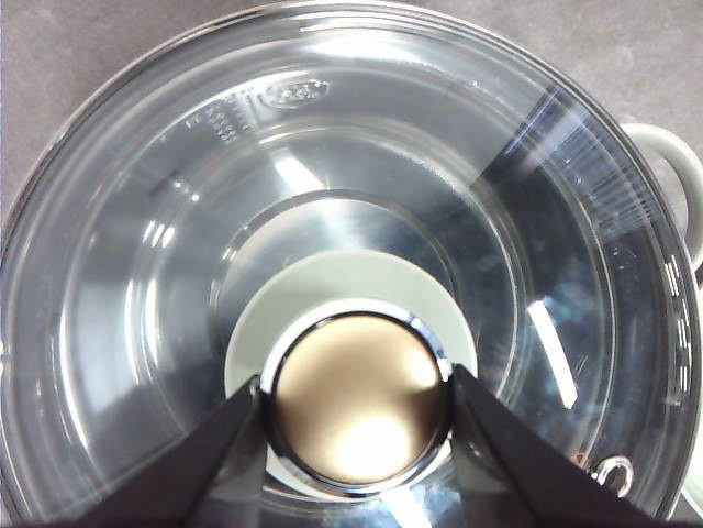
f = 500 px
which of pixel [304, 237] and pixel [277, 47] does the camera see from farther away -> My answer is pixel [304, 237].
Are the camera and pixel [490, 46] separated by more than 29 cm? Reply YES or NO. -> NO.
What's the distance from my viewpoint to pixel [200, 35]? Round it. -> 16 cm from the camera.
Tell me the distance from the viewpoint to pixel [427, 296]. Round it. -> I'd estimate 14 cm.
